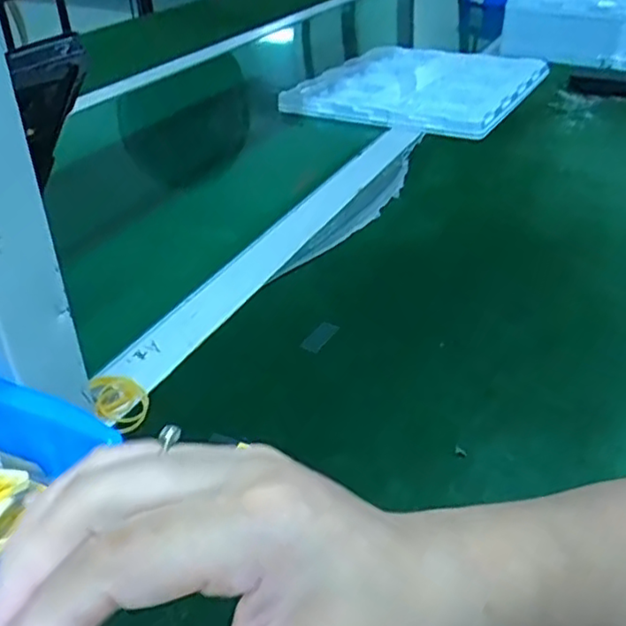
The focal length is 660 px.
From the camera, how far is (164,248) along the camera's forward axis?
7.168ft

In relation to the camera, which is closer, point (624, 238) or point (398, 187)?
point (624, 238)

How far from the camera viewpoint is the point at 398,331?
486 mm

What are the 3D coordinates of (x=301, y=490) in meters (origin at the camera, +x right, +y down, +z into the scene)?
(-0.003, 0.044, 0.164)

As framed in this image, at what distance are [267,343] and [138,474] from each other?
294mm

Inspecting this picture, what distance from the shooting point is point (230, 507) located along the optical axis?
0.154m

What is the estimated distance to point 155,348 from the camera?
458mm

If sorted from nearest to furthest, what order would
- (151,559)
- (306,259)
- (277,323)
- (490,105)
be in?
(151,559)
(277,323)
(306,259)
(490,105)

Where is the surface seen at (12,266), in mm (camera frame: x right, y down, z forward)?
(-136, -21, 301)

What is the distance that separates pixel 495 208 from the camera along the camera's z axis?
59.1 cm

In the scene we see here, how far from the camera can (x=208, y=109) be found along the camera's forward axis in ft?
5.720

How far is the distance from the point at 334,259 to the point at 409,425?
205mm

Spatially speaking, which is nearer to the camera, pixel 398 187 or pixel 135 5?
pixel 398 187

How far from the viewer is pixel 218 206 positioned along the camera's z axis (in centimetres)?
200.2

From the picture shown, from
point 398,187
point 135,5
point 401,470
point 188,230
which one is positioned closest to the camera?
point 401,470

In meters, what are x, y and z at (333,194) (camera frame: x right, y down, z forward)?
(0.021, -0.121, 0.677)

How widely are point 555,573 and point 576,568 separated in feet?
0.035

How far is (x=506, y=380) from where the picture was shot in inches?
17.06

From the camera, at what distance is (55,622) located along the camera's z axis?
5.78 inches

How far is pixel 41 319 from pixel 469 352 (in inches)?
10.90

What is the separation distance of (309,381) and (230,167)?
5.062 ft

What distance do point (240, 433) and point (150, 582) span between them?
0.240 m
